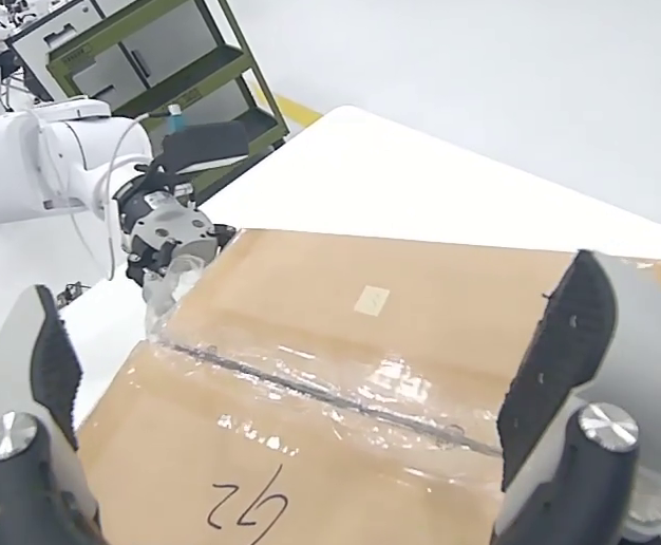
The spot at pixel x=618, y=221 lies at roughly 46.9 centimetres from the camera.
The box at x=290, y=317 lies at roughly 31.5 centimetres from the camera.
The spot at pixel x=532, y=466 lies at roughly 7.8 centimetres from the camera.
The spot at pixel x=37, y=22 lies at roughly 171.2 centimetres from the camera.
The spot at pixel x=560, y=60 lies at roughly 182.2 centimetres from the camera.
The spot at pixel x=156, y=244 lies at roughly 42.9 centimetres from the camera.
